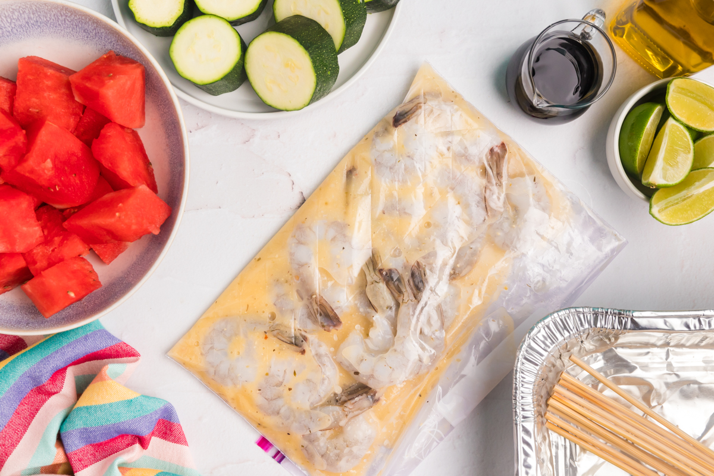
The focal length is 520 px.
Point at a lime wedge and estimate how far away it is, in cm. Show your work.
Location: (638, 135)
Endpoints: (628, 172), (649, 103)
Span in pixels = sqrt((649 - 628)^2 + (172 - 103)^2) = 72 px
Actual span: about 5.1 cm
Depth = focal length * actual span / span in pixels = 520 * 5.1 / 72 = 36.8 cm
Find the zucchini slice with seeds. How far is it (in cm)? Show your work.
Location: (292, 63)
Endpoints: (259, 96), (325, 31)
Span in pixels = sqrt((325 - 259)^2 + (96 - 31)^2) = 93 px
Actual span: about 5.8 cm
Depth = focal length * actual span / span in pixels = 520 * 5.8 / 93 = 32.4 cm
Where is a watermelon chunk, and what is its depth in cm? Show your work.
Location: (120, 216)
Endpoints: (65, 228), (168, 206)
Span in pixels = sqrt((168 - 65)^2 + (228 - 206)^2) = 105 px
Actual span: about 6.1 cm
Depth = focal length * actual span / span in pixels = 520 * 6.1 / 105 = 30.2 cm
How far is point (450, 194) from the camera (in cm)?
37.9
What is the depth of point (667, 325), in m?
0.357
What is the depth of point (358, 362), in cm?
36.7
